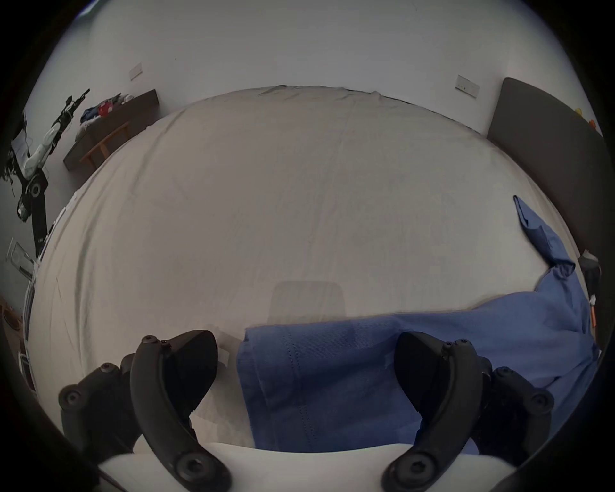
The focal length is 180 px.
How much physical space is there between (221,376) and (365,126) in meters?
0.420

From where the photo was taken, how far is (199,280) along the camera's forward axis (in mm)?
113

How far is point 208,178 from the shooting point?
188 mm

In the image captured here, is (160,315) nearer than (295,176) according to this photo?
Yes

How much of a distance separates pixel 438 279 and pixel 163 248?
8.99 inches

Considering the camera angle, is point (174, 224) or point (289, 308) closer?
point (289, 308)

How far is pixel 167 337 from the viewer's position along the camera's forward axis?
87 millimetres

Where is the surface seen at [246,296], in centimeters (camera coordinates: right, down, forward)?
(-3.9, 3.2, 10.8)

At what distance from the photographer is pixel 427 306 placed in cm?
10.3

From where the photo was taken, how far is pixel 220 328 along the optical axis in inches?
3.76

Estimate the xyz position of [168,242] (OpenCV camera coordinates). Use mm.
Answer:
(-124, -4, 132)

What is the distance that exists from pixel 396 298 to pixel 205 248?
0.473ft

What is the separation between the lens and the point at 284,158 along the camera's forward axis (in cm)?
21.0

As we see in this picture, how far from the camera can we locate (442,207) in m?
0.163

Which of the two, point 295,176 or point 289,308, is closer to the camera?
point 289,308

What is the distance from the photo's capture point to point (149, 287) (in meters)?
0.107

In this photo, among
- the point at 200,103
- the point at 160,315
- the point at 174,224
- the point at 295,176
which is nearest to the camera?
the point at 160,315

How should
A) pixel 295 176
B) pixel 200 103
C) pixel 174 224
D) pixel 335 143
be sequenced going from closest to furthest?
pixel 174 224, pixel 295 176, pixel 335 143, pixel 200 103

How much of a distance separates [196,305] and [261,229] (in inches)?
2.95

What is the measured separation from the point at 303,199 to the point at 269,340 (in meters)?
0.122

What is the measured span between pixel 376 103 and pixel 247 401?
2.589 feet

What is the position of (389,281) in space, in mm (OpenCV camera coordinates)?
(56, 24, 115)

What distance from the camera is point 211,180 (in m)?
0.185
